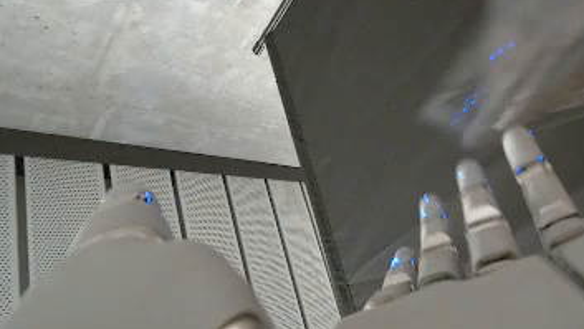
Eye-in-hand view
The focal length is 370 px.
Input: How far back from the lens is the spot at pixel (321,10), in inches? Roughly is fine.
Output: Its depth is about 32 in.
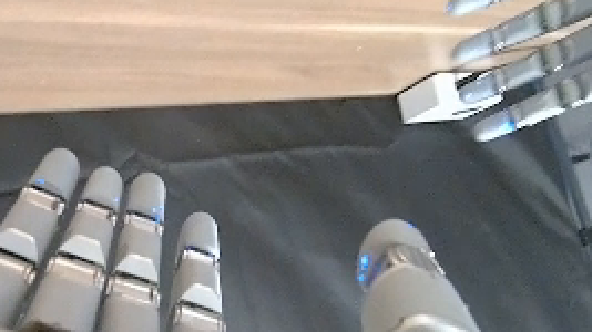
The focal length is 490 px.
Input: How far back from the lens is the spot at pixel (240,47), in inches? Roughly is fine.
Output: Its depth is about 20 in.
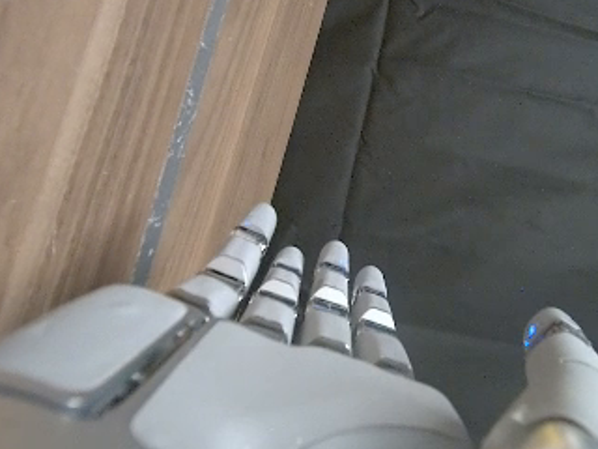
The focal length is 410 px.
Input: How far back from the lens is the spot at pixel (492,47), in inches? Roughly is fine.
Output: Its depth is about 20 in.
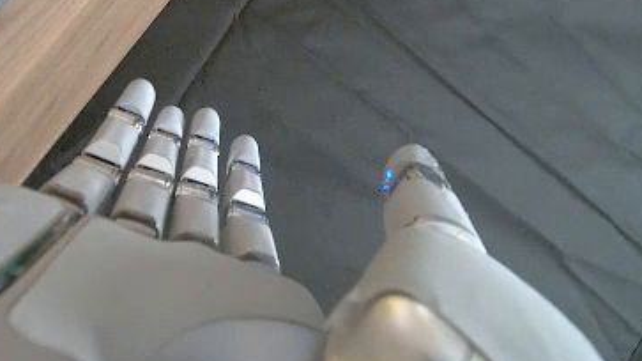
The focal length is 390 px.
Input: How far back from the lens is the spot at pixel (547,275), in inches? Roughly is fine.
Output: Its depth is about 26 in.
